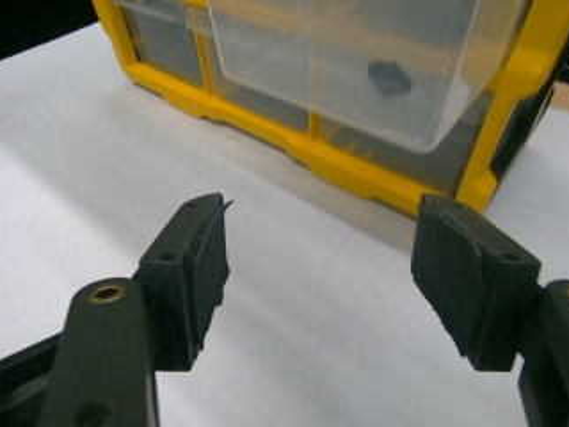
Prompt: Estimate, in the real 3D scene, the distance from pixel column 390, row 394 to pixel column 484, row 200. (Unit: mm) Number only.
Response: 123

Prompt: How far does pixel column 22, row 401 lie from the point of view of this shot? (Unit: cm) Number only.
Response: 6.5

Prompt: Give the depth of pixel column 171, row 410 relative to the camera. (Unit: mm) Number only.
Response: 202

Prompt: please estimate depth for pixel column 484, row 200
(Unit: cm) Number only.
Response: 22.6

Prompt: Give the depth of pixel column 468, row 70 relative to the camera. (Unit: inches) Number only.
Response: 5.4

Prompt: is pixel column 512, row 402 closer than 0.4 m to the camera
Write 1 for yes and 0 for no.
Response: 1

